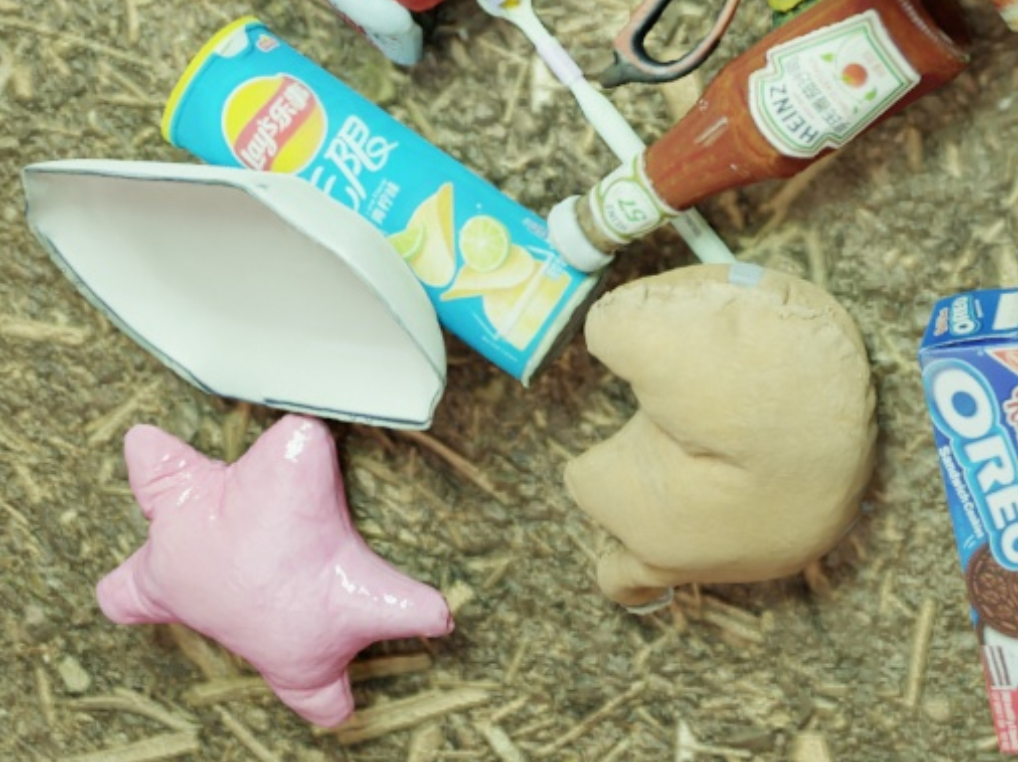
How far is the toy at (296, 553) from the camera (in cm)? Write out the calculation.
Edges: (98, 605), (447, 605)
Physical size across the view ≈ 18.1 cm
Size in the image = 447 − 98 = 349 px
Focal length ≈ 1850 px
Depth = focal length × physical size ÷ size in the image = 1850 × 18.1 ÷ 349 = 95.9 cm
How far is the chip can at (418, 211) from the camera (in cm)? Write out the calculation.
Edges: (188, 63), (568, 324)
Physical size across the view ≈ 21.6 cm
Size in the image = √((568 − 188)² + (324 − 63)²) = 461 px
Depth = focal length × physical size ÷ size in the image = 1850 × 21.6 ÷ 461 = 86.7 cm
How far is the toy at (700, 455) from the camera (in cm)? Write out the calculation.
Edges: (720, 265), (720, 584)
Physical size across the view ≈ 14.8 cm
Size in the image = 584 − 265 = 319 px
Depth = focal length × physical size ÷ size in the image = 1850 × 14.8 ÷ 319 = 85.8 cm
